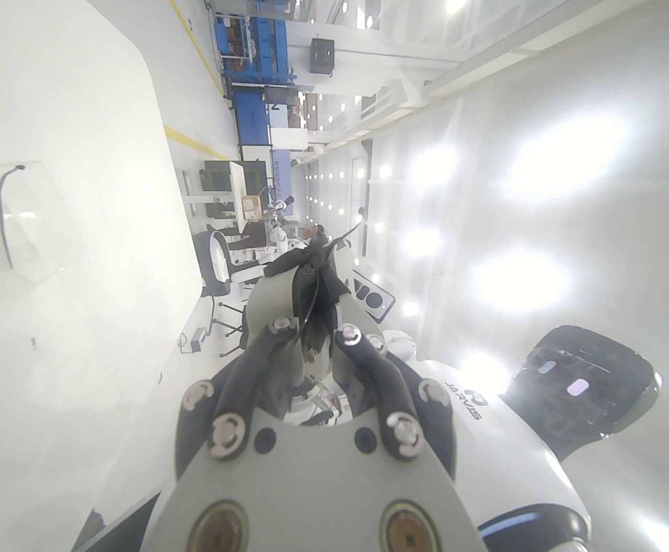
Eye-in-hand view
| depth reading for the spot at x=523, y=129 (meters) | 2.54 |
| the spot at x=291, y=50 depth estimate (meters) | 4.63 |
| the spot at x=170, y=121 depth value (meters) | 2.26 |
| the spot at x=548, y=278 distance from viewpoint (meters) | 2.34 |
| the spot at x=436, y=416 distance to camera (meters) | 0.08 |
